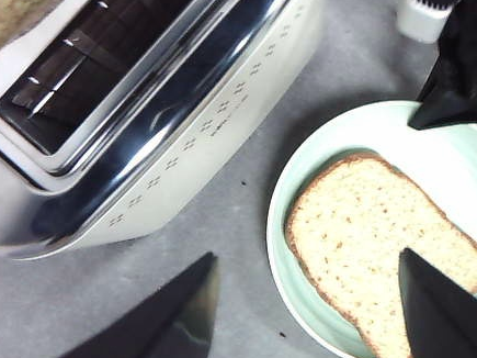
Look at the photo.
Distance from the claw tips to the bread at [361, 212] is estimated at 252 millimetres.
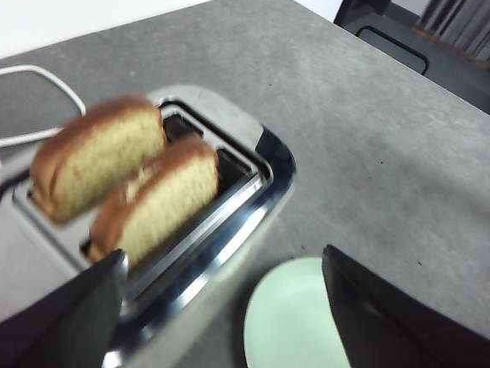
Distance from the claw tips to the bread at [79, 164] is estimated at 159 millimetres.
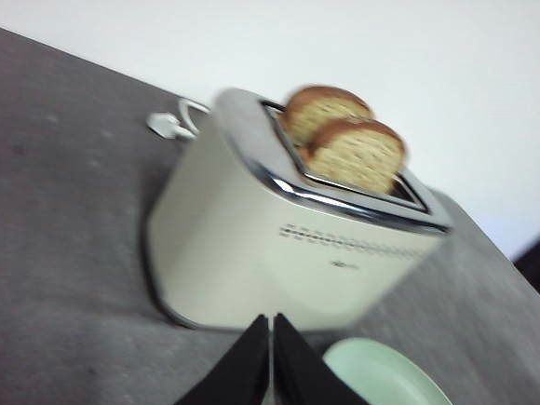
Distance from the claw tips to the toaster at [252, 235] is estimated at 190 millimetres.
